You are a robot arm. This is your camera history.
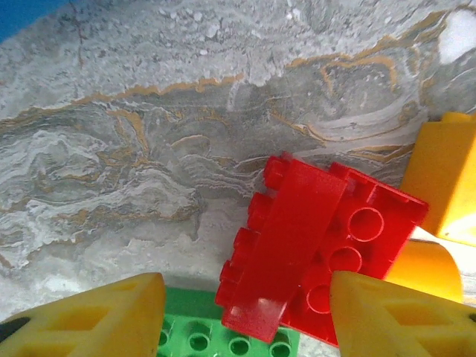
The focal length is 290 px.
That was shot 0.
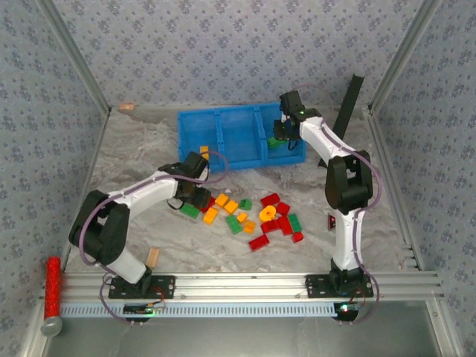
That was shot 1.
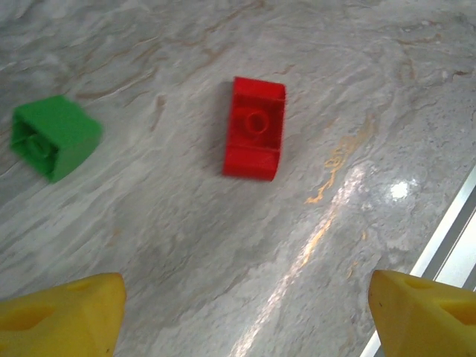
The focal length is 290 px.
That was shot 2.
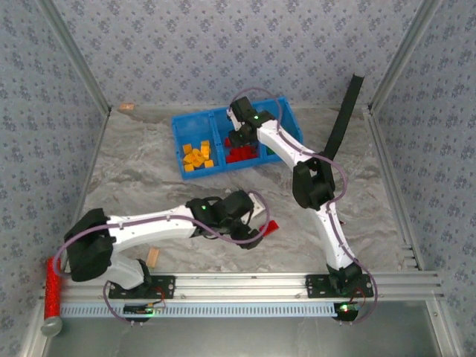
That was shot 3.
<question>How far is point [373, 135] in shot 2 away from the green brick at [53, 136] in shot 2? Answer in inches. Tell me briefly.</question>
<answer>My estimate is 7.6 inches.</answer>
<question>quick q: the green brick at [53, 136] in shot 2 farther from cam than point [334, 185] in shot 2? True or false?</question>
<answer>false</answer>
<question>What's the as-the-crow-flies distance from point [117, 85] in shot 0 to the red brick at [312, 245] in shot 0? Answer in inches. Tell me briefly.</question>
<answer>Around 3.9 inches, point to point.</answer>
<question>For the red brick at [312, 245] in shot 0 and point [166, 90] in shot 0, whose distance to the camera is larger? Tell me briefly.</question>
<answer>My answer is point [166, 90] in shot 0.</answer>
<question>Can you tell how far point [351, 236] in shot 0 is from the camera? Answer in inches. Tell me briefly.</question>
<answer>Around 4.1 inches.</answer>
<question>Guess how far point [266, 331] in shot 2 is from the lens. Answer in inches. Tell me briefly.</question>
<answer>It's about 7.1 inches away.</answer>
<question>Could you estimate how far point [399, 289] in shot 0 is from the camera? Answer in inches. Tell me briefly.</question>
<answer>Roughly 2.9 inches from the viewpoint.</answer>
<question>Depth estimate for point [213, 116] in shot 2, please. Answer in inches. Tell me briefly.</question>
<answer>Roughly 7.4 inches.</answer>
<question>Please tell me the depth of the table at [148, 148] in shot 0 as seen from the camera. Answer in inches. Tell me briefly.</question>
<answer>4.9 inches, roughly.</answer>
